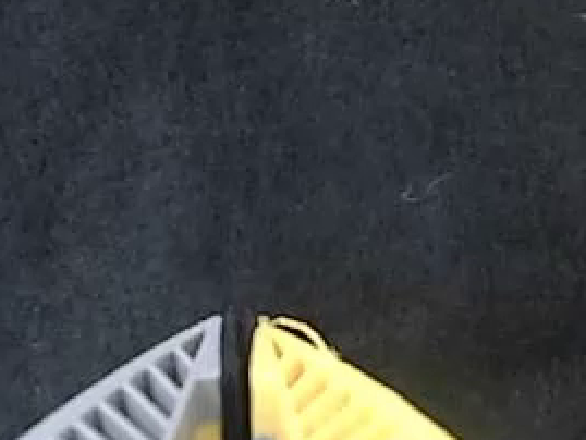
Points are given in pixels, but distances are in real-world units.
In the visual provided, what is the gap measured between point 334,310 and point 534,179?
3.3cm

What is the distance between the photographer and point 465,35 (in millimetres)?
137

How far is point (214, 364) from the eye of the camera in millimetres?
118

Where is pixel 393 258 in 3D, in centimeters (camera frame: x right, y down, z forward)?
(1.4, 0.5, 13.7)

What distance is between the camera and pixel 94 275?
0.460 feet

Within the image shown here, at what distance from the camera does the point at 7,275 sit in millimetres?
141

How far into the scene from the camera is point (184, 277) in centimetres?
13.9

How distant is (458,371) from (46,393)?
57 mm

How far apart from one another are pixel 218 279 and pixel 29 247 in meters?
0.028

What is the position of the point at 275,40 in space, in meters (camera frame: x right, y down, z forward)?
(-0.002, -0.026, 0.139)

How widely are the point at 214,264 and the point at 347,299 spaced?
0.019 meters

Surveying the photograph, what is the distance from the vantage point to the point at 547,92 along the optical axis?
0.136m

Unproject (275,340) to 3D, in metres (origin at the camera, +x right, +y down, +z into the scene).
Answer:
(-0.002, 0.015, 0.123)

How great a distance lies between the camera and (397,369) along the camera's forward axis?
136 millimetres

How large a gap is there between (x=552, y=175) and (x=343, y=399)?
0.153 ft

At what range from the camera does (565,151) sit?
13.5cm

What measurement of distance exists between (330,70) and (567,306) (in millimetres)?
46

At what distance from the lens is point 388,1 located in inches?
5.44
